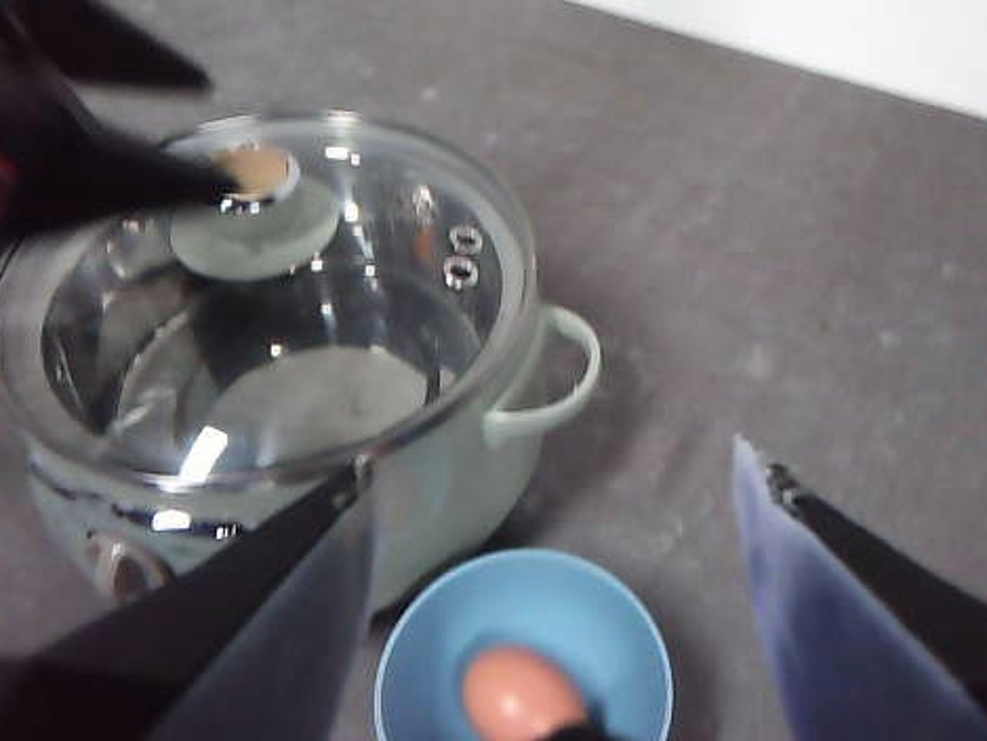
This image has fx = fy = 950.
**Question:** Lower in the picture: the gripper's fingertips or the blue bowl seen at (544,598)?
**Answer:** the blue bowl seen at (544,598)

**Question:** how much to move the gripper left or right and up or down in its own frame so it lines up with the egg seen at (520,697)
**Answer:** left 1.7 cm, down 22.7 cm

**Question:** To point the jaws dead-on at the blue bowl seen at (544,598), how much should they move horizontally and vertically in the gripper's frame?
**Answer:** left 0.8 cm, down 21.2 cm

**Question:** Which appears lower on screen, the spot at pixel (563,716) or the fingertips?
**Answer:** the spot at pixel (563,716)

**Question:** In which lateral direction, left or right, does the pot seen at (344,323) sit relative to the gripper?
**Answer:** left

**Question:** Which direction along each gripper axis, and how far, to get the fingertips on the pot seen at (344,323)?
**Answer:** left 12.5 cm, down 13.6 cm, forward 38.6 cm

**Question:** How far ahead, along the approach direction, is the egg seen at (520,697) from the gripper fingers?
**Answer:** ~19.6 cm

